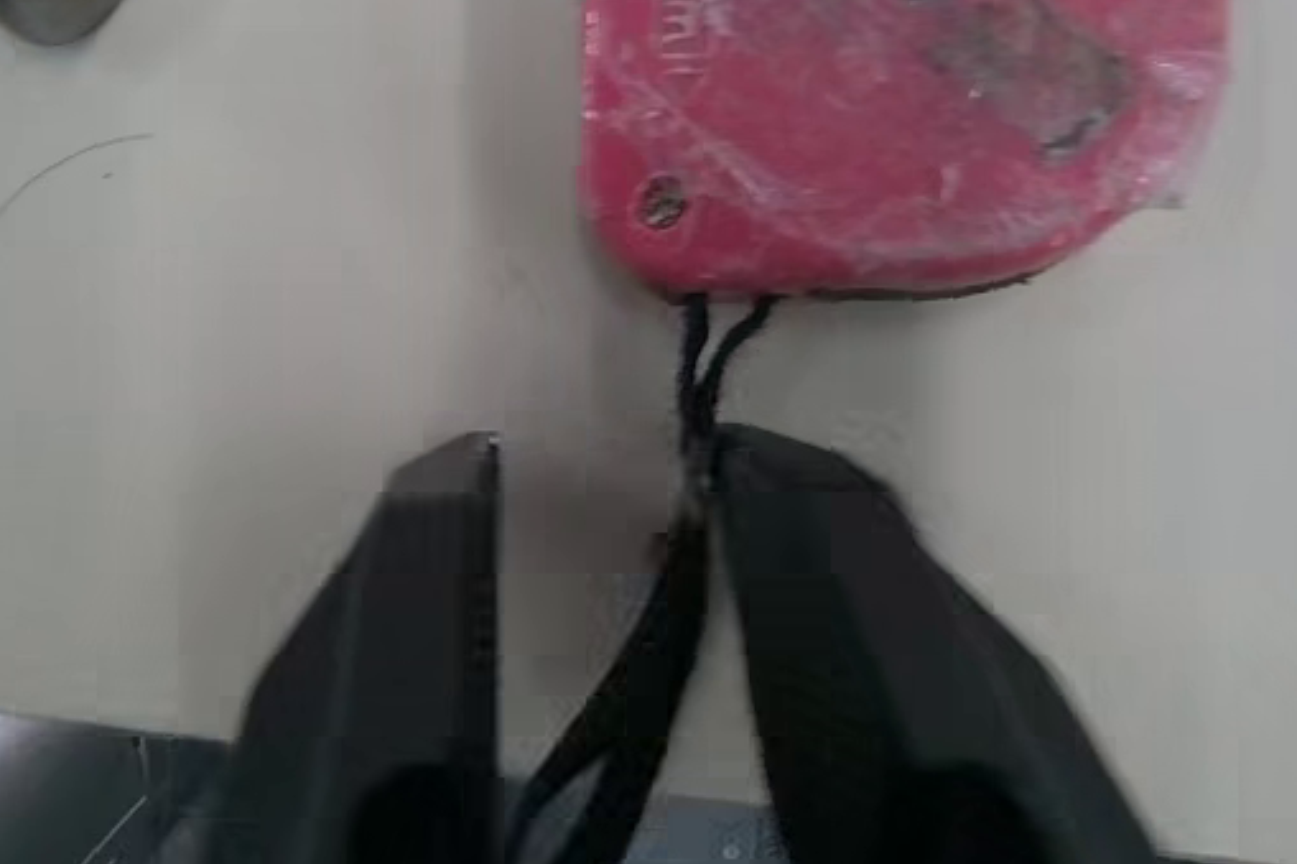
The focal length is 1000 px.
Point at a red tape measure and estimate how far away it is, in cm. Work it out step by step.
Position in the image: (888, 16)
Edges: (584, 28), (1229, 28)
Apparent span = 1229 - 584 = 645 px
Real span ≈ 5.6 cm
Depth = focal length · real span / apparent span = 1000 · 5.6 / 645 = 8.7 cm
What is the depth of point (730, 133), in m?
0.090
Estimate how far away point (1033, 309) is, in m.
0.104
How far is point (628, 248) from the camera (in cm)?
9.2
